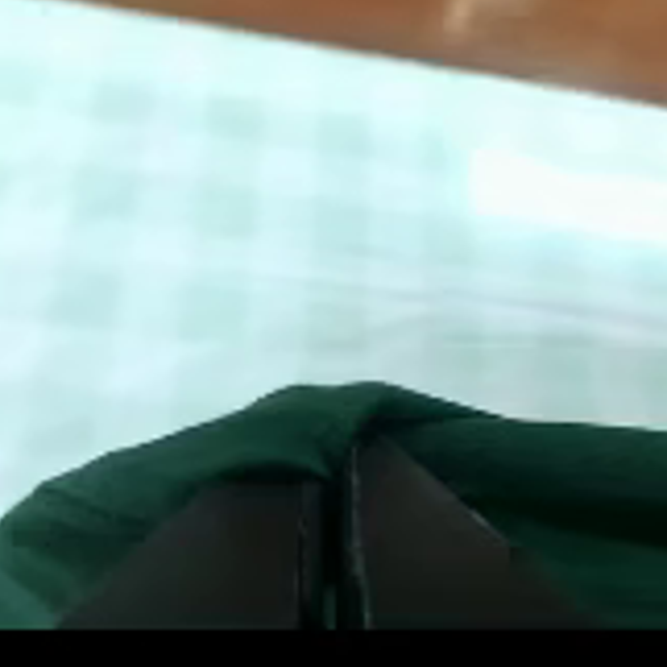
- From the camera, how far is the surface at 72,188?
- 61.6 cm
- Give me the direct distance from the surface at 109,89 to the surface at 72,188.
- 8.2 cm
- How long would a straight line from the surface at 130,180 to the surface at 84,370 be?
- 13.5 cm
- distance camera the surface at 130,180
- 63.0 cm
